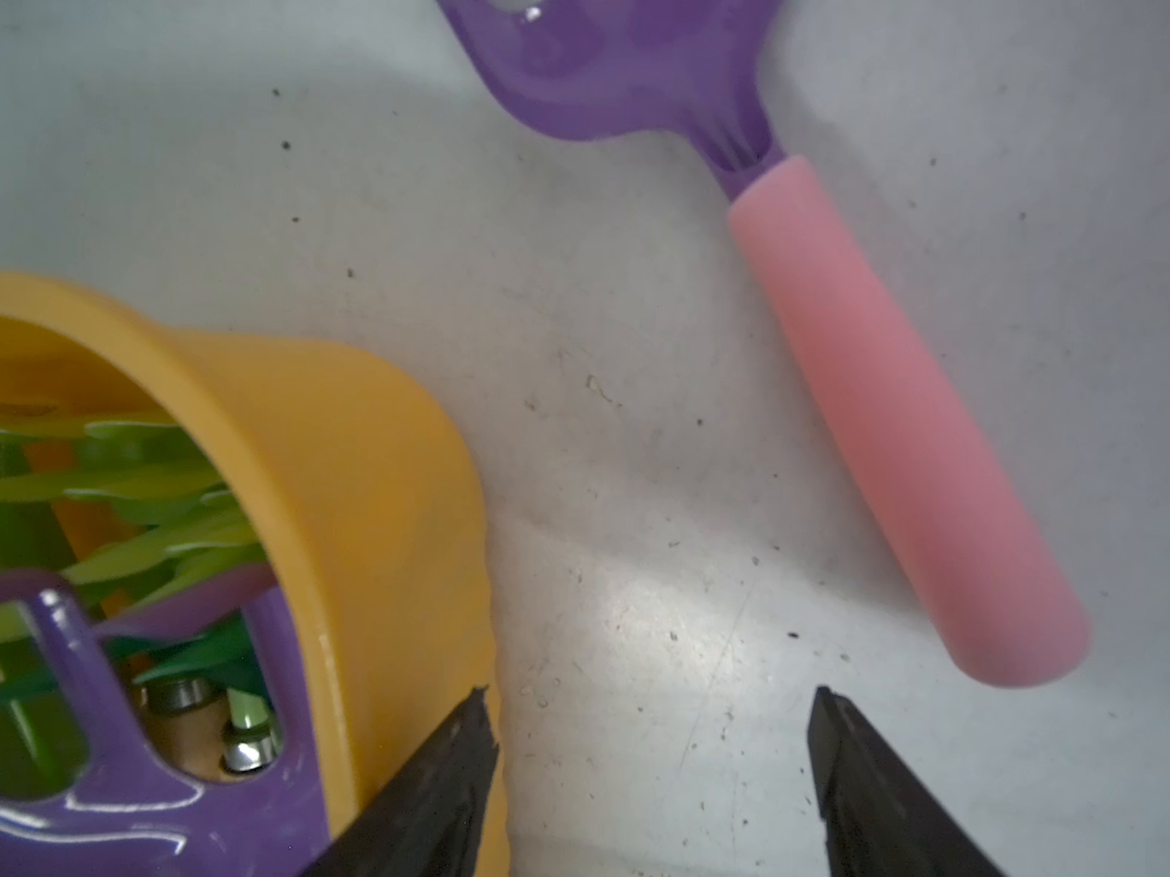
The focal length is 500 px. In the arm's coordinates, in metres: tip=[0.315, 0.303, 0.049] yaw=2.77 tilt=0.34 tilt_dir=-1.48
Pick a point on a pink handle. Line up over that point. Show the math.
Pink handle: pixel (1005, 609)
Where the gripper would land: (681, 631)
Offset right in the picture ≈ 0.063 m
Offset up in the picture ≈ 0.022 m
Picture right, in the arm's axes = (cos(yaw), sin(yaw)) = (cos(2.77), sin(2.77)) = (-0.932, 0.363)
Picture up, in the arm's axes = (-sin(yaw), cos(yaw)) = (-0.363, -0.932)
Move = offset right × picture right + offset up × picture up = 0.063 × (-0.932, 0.363) + 0.022 × (-0.363, -0.932) = (-0.067, 0.002) m
New position = tip + move = (0.315, 0.303) + (-0.067, 0.002) = (0.248, 0.305) m
Length of the move = √((-0.067)² + 0.002²) = 0.067 m
Lined up before the move (within 0.02 m)? 0.067 ≥ 0.02, so no
